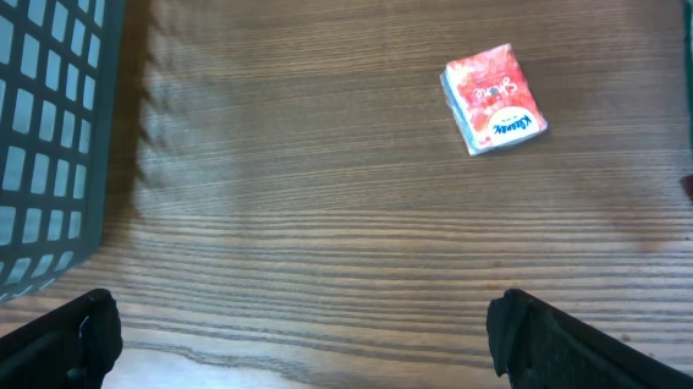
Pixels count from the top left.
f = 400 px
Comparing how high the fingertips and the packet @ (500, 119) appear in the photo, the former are lower.
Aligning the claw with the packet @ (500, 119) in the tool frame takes 143 mm right and 24 mm down.
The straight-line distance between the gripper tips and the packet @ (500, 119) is 258 mm.
